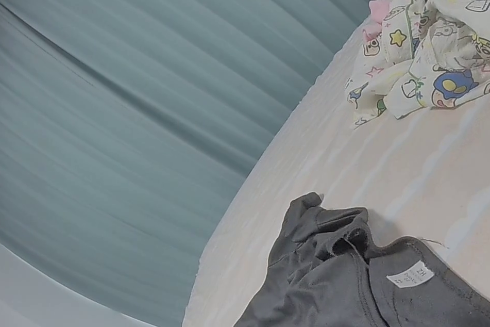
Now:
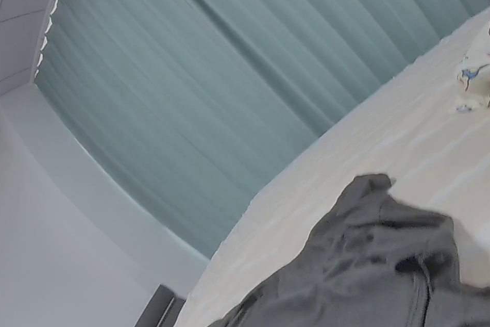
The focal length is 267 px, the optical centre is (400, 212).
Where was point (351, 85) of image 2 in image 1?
[262, 118]
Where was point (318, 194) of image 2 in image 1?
[263, 228]
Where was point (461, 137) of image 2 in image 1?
[363, 146]
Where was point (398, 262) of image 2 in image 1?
[335, 248]
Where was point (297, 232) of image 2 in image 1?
[256, 265]
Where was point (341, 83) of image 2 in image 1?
[252, 120]
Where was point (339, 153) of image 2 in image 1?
[271, 187]
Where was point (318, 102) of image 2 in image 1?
[235, 144]
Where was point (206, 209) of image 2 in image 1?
[157, 282]
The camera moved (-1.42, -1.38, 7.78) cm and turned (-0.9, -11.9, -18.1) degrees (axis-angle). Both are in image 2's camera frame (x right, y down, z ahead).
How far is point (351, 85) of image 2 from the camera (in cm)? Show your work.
Match in image 1: (262, 118)
Lens distortion: too large to triangulate
Depth by eye ~ 142.7 cm
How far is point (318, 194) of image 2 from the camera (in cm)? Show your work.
Match in image 1: (263, 228)
Lens distortion: too large to triangulate
Depth by eye ~ 51.4 cm
